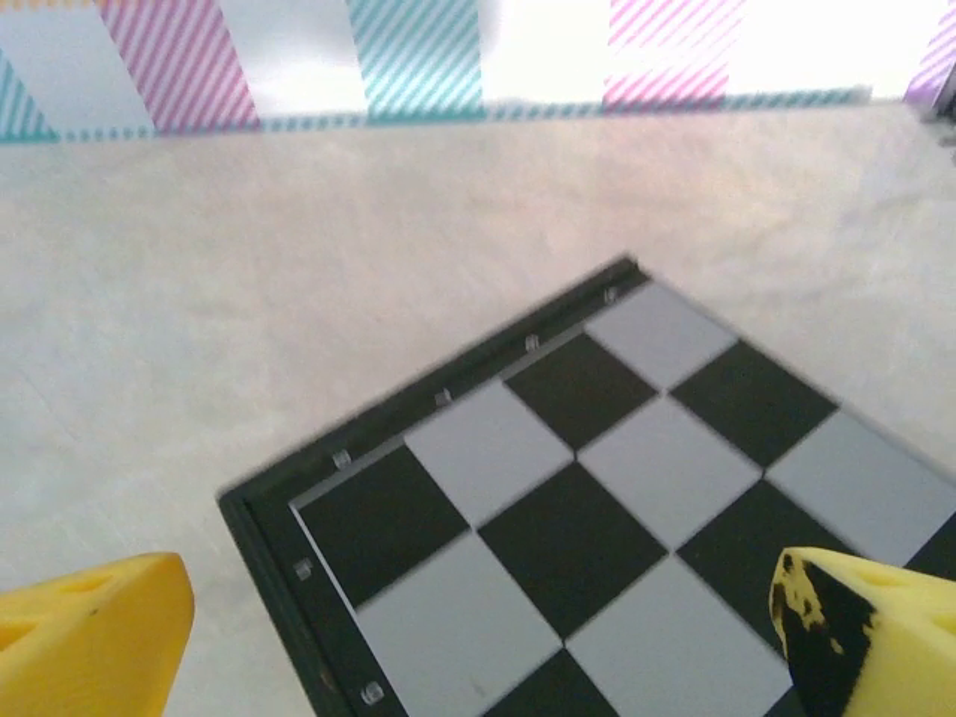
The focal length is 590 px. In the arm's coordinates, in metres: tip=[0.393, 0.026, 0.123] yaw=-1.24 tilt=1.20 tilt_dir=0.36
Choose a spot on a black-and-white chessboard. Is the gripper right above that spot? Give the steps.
Black-and-white chessboard: at (548, 531)
Spot straight below the gripper: (496, 692)
Error right in the image ~ 0.016 m
Error up in the image ~ 0.042 m
Image right, in the arm's axes = (cos(yaw), sin(yaw)) = (cos(-1.24), sin(-1.24)) = (0.325, -0.946)
Image up, in the arm's axes = (-sin(yaw), cos(yaw)) = (0.946, 0.325)
Move = error right * image right + error up * image up = 0.016 * (0.325, -0.946) + 0.042 * (0.946, 0.325) = (0.045, -0.001) m
Target = tip + move = (0.393, 0.026) + (0.045, -0.001) = (0.438, 0.025) m
Length of the move = sqrt(0.045**2 + (-0.001)**2) = 0.045 m
Lined up (within 0.02 m)? 0.045 >= 0.02, so no
